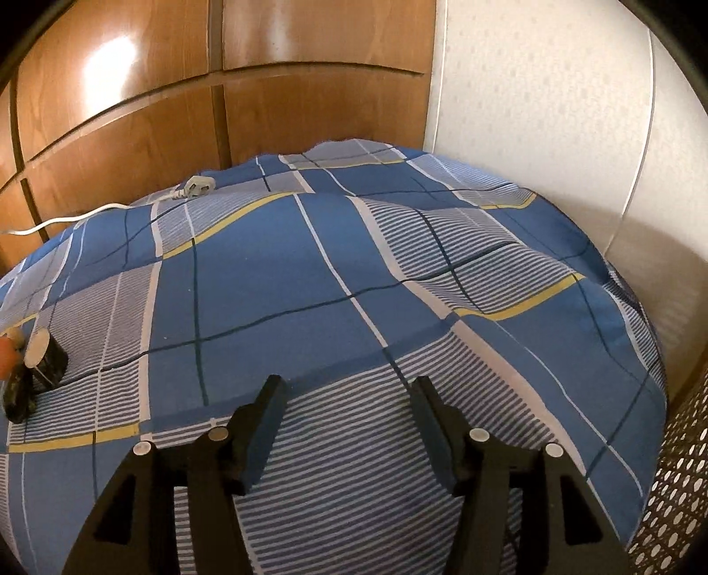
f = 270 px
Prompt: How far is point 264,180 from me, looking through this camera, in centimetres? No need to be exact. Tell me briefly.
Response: Estimated at 30 centimeters.

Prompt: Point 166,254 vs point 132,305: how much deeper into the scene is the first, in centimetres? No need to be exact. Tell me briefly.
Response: 4 centimeters more distance.

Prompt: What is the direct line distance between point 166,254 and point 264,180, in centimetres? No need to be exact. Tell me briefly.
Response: Close to 16 centimeters.

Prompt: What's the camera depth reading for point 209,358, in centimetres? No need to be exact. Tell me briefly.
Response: Somewhere near 13 centimeters.

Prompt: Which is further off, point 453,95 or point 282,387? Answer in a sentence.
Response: That's point 453,95.

